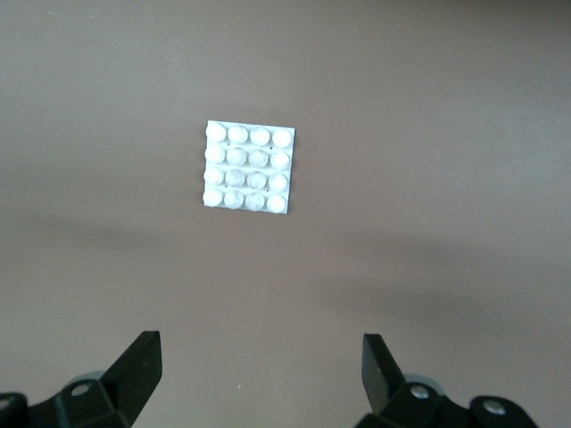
Could you estimate how far point (514,61) is from the camera, in centimetres? Digits only.
46.9
How far is point (529,192) away from point (514,61), in centimetres? Digits only.
18.5
Give me the range from the camera to point (346,185). Use centimetres. Digits only.
51.4
